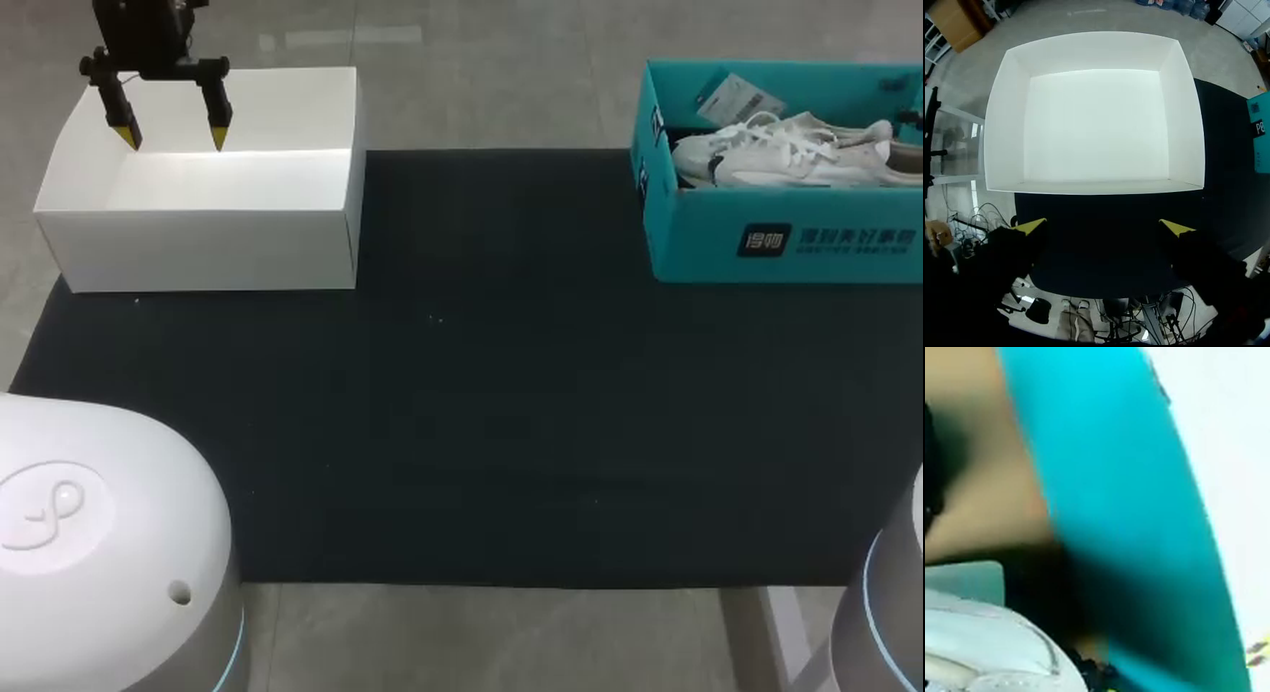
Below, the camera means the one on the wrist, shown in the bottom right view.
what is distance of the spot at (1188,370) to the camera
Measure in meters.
1.261 m
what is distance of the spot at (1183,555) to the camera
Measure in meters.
0.113 m
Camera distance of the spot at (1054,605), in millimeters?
228 mm
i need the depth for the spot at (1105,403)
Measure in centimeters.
12.6 cm
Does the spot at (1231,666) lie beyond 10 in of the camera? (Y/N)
N
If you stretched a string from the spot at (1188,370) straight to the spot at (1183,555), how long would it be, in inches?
52.1 in
